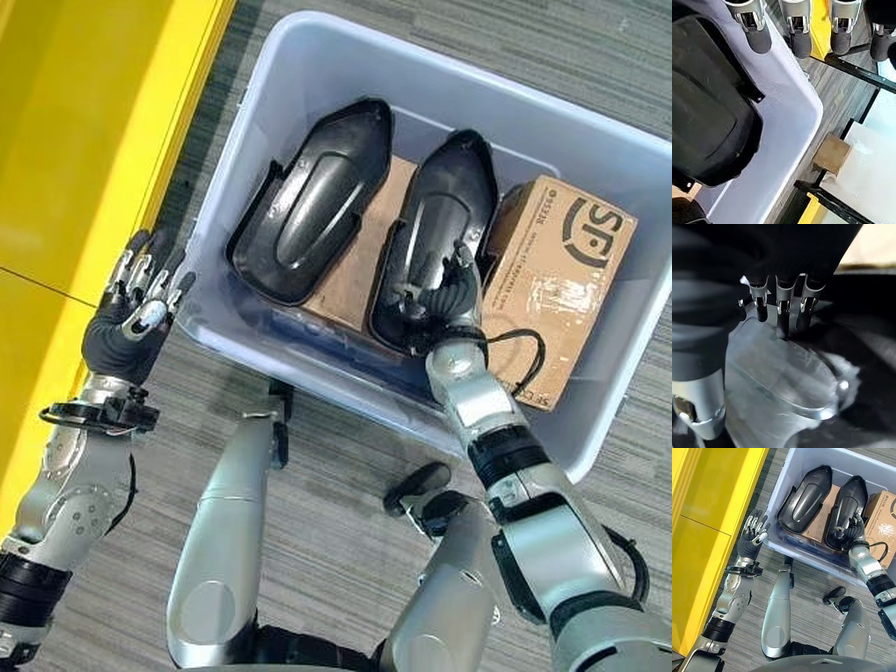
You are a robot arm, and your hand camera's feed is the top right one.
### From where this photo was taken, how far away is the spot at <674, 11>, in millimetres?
about 288 millimetres

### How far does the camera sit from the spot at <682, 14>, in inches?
about 11.3 inches

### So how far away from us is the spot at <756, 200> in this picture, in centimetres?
about 46.7 centimetres

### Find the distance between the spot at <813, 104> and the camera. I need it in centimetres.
about 46.4 centimetres

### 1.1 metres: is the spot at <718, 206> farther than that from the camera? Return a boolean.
false

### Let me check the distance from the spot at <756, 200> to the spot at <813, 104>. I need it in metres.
about 0.187 metres

